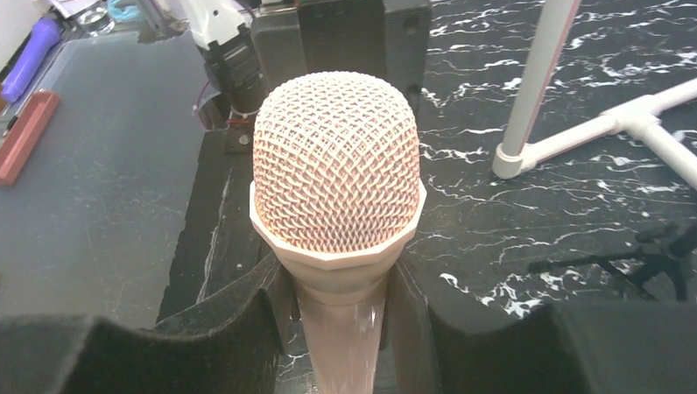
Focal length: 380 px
[INFO] the point at (x=512, y=261) vs the point at (x=283, y=300) farther: The point at (x=512, y=261).
[INFO] deeper of the point at (x=305, y=125) and the point at (x=84, y=53): The point at (x=84, y=53).
[INFO] the point at (x=19, y=120) distance to camera: 69.9 centimeters.
[INFO] depth to the point at (x=614, y=284): 40.8 centimeters.
[INFO] the point at (x=334, y=290) z distance from camera: 11.4 centimeters.
